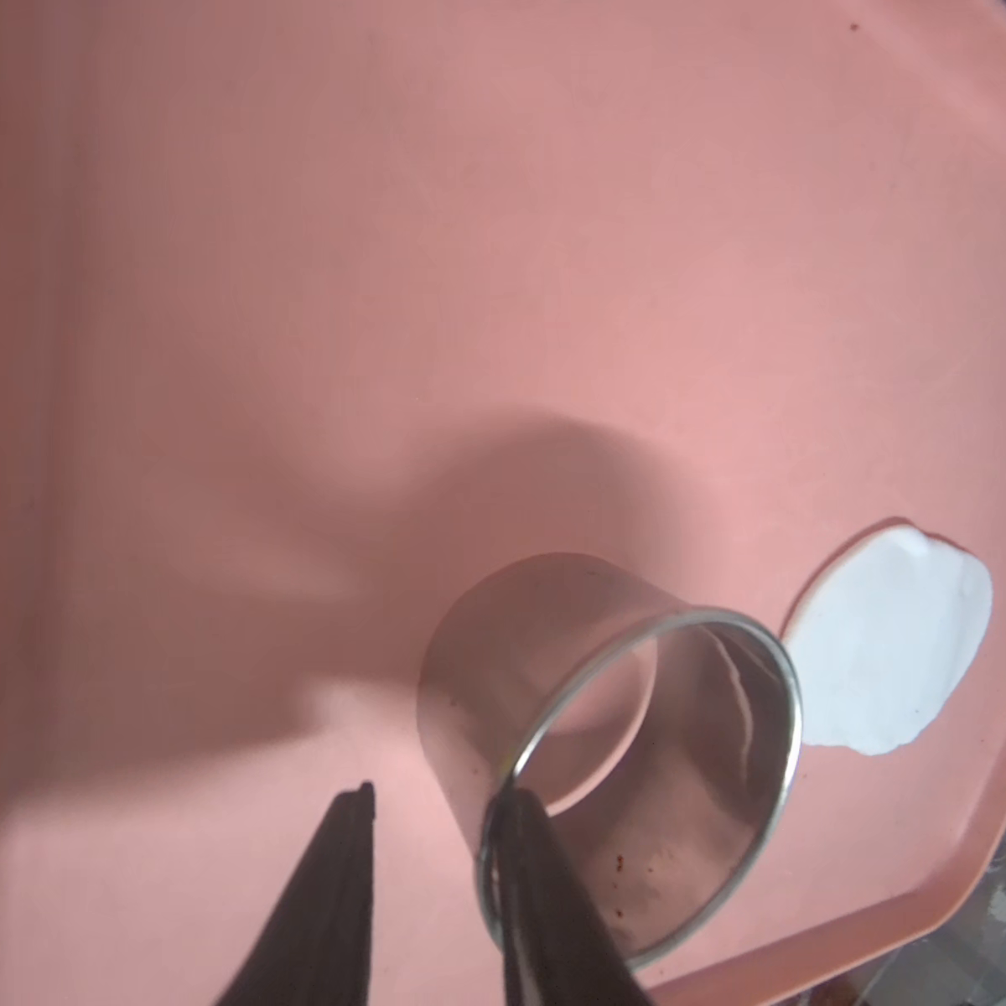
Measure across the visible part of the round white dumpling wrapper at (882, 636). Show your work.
True size ≈ 6.9 cm
Endpoints: (829, 744), (932, 538)
Size in pixels = √((932 - 829)² + (744 - 538)²) = 230 px
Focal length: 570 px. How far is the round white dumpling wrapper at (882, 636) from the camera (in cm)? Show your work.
Depth = focal length × true size / size in pixels = 570 × 6.9 / 230 = 17.1 cm
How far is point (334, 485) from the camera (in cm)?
9.7
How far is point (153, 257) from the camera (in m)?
0.08
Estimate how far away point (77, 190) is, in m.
0.07
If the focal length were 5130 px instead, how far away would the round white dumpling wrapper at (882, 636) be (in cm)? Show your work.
Depth = focal length × true size / size in pixels = 5130 × 6.9 / 230 = 153.9 cm
